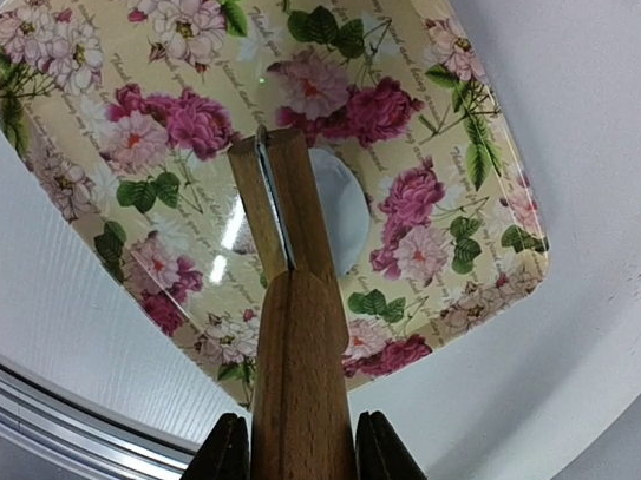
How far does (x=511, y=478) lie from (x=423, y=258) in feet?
1.032

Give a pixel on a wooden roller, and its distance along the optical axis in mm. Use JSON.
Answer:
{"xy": [282, 211], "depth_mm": 134}

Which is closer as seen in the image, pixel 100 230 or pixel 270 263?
pixel 270 263

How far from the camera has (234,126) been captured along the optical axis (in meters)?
0.182

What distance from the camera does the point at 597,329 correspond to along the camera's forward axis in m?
0.267

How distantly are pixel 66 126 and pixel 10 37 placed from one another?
6.3cm

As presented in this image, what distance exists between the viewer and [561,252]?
0.232 m

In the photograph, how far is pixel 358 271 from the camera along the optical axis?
0.221 metres

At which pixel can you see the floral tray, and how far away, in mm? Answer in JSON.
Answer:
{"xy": [93, 117], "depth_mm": 174}

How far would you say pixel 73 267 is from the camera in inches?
8.32

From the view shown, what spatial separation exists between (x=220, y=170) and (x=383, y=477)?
0.520 ft

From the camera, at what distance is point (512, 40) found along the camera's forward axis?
17.5 centimetres

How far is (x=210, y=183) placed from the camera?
0.635 feet

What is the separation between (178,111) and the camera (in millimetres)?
177

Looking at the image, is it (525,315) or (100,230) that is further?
(525,315)

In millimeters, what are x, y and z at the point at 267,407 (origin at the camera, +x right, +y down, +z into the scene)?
(-12, 39, 88)

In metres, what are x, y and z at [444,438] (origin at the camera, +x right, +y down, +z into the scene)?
(0.103, 0.165, 0.301)

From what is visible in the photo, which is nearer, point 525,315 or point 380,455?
point 380,455

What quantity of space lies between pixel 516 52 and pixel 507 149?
2.02 inches
